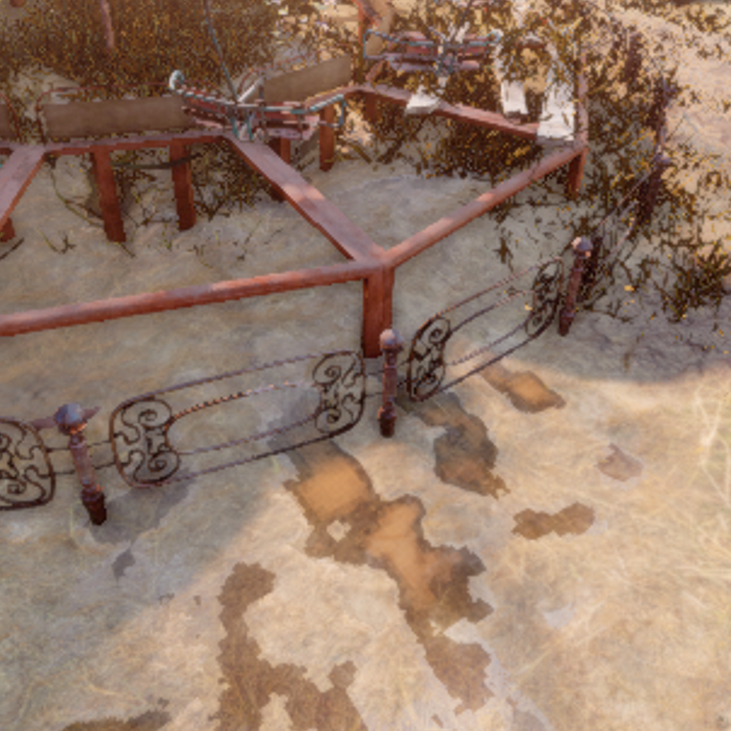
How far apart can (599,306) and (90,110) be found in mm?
4974

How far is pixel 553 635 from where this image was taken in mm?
4710

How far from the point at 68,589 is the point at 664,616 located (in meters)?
3.54

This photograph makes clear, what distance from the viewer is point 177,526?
5.31 m

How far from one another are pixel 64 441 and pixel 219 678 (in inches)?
87.0

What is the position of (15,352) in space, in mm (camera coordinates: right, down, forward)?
(-2950, -168, 7016)

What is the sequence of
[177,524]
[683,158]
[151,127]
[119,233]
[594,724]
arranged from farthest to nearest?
[683,158], [119,233], [151,127], [177,524], [594,724]

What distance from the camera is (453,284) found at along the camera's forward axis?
7.21m

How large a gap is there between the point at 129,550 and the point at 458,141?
5921 millimetres

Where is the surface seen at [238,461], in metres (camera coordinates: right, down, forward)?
(-0.83, 0.61, 5.48)

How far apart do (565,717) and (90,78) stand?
8981mm

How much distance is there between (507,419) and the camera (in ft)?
19.7

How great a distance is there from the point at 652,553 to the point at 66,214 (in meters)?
6.89

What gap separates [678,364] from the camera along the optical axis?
250 inches

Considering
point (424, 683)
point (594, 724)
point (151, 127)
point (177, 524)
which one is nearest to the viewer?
point (594, 724)

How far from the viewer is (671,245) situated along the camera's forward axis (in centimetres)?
742

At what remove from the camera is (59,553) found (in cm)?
516

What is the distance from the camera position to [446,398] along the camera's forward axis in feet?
20.3

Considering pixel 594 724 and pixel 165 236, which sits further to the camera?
pixel 165 236

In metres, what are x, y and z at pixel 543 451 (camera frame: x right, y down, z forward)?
(1.34, 0.61, 5.77)

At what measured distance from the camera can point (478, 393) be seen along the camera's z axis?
620cm

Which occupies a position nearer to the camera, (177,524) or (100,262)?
(177,524)
